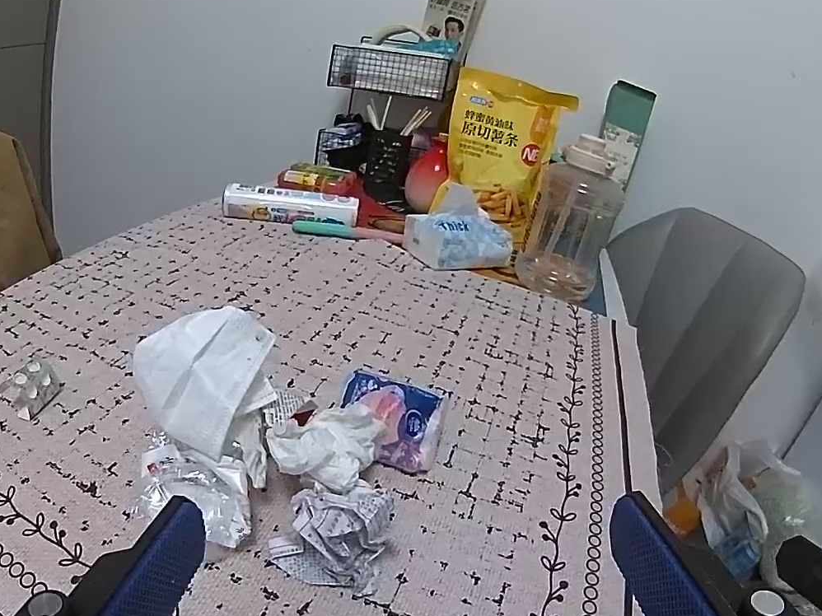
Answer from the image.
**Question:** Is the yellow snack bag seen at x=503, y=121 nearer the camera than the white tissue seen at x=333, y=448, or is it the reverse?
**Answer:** It looks like the white tissue is nearer.

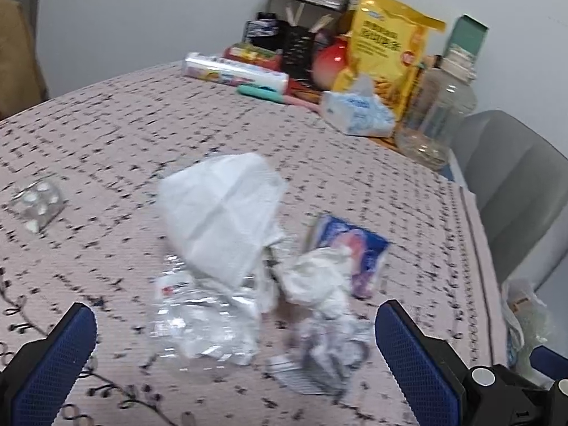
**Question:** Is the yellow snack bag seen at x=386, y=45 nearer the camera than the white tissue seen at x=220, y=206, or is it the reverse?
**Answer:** It looks like the white tissue is nearer.

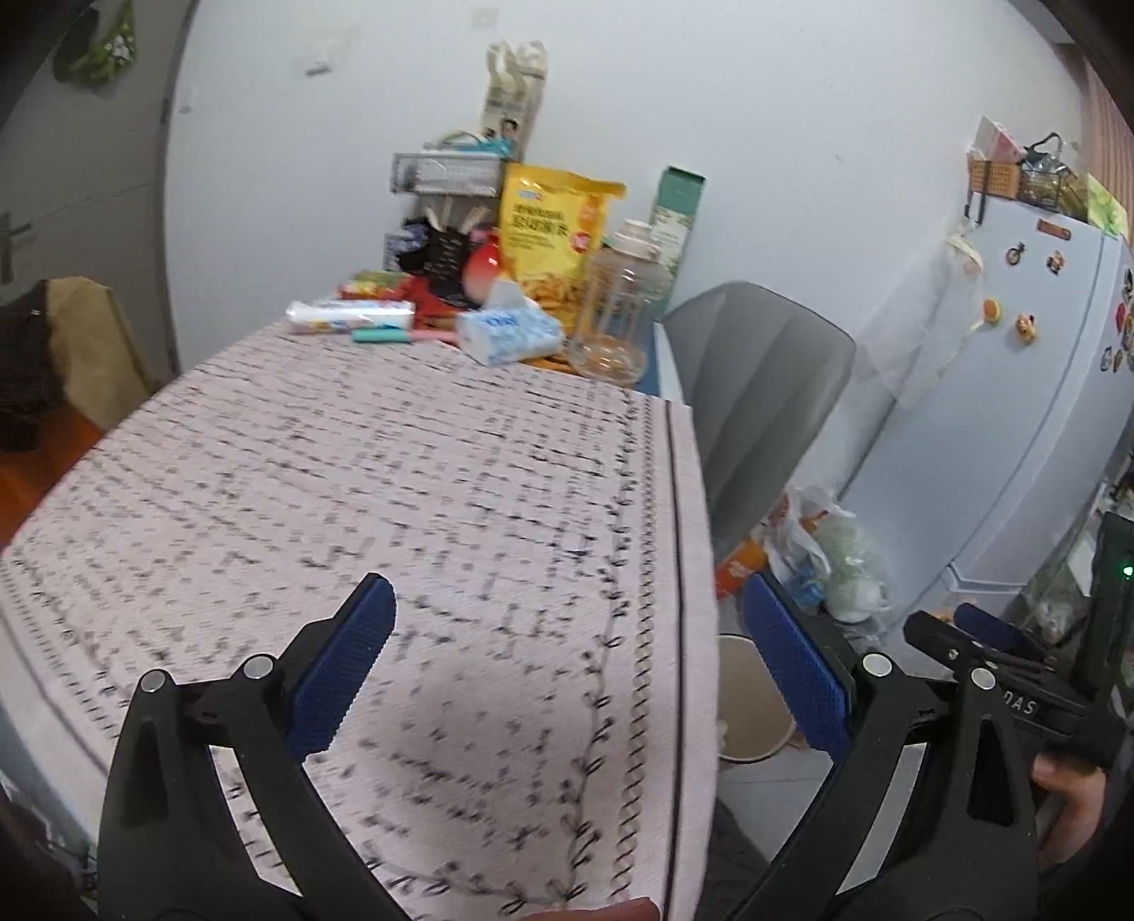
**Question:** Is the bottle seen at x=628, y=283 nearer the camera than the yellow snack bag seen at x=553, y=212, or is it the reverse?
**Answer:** It looks like the bottle is nearer.

